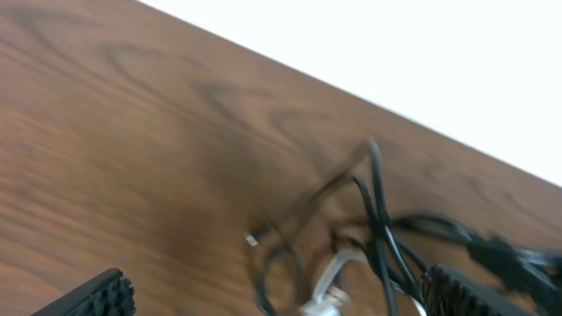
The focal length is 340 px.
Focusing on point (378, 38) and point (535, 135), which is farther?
point (535, 135)

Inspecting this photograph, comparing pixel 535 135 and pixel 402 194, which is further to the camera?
pixel 535 135

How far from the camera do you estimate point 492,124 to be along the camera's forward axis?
530mm

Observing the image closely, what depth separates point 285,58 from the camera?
1.576 feet

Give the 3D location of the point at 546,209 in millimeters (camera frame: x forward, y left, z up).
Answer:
(587, -465, -90)

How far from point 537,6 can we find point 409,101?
182mm

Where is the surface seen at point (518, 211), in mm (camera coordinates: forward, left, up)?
(549, -389, -88)

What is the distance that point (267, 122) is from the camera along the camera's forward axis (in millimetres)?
418

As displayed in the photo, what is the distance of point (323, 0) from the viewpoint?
405mm

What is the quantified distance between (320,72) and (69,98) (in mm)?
316

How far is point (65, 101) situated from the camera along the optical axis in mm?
324

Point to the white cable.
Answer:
(323, 309)

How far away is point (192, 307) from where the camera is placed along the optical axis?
0.920 feet

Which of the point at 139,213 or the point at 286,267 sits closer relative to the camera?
the point at 139,213

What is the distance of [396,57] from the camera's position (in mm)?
456

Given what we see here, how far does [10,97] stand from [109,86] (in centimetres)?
8.5

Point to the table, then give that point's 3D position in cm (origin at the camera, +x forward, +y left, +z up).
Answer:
(100, 137), at (32.1, 17.3, 1.9)

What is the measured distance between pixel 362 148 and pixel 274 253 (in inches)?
8.19

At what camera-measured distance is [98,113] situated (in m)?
0.33
